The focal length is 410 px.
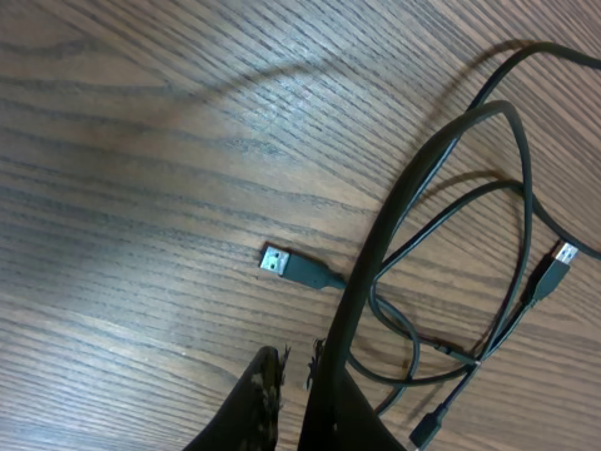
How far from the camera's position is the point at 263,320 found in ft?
0.74

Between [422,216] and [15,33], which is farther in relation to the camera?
[422,216]

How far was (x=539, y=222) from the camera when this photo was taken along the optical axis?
250 millimetres

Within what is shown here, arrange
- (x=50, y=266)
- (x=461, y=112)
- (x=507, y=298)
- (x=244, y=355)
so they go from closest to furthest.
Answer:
(x=50, y=266), (x=461, y=112), (x=244, y=355), (x=507, y=298)

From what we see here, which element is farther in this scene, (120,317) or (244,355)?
(244,355)

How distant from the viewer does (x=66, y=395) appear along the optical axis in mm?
214

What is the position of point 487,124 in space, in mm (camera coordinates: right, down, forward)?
(100, -54, 215)

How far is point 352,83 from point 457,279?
0.453 ft

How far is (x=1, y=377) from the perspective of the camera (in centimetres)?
20.2

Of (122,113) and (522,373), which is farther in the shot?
(522,373)

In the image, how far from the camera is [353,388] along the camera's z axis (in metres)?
0.07

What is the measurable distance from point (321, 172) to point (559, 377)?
0.27 m

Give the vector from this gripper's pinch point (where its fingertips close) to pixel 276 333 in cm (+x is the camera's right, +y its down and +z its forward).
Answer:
(-1.4, 2.8, 13.7)

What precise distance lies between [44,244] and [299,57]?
14.2 cm

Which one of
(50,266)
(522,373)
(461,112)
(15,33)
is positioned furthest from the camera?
(522,373)

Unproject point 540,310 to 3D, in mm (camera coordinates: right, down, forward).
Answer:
(167, 59, 281)

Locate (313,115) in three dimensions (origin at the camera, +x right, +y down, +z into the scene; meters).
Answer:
(0.006, -0.051, 0.191)

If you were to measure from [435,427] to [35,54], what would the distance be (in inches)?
12.42

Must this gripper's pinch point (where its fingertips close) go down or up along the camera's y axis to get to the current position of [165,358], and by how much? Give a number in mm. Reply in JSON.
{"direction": "down", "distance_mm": 39}

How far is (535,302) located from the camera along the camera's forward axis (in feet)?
0.88

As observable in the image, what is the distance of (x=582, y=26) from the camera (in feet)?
0.68

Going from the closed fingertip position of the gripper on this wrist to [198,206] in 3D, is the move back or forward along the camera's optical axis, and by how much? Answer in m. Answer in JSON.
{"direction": "forward", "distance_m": 0.098}

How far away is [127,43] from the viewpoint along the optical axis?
0.531 ft

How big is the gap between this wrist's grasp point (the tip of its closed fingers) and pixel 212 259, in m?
0.12

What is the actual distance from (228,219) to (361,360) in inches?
5.02

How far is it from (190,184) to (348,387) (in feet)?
0.46

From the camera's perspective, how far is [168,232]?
195 millimetres
